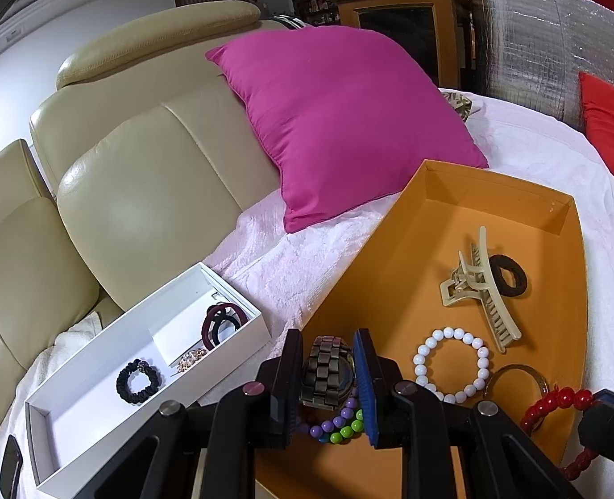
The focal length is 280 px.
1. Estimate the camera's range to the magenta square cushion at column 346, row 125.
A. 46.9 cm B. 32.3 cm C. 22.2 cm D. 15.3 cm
B.
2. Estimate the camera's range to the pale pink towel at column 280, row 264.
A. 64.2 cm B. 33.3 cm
B.
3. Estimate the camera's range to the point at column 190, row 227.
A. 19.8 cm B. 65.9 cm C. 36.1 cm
C.
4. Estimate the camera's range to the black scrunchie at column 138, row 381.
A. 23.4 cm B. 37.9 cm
A.
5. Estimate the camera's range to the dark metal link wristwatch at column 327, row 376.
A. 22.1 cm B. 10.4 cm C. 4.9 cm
B.
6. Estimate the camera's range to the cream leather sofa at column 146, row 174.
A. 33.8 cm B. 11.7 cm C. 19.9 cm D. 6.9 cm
A.
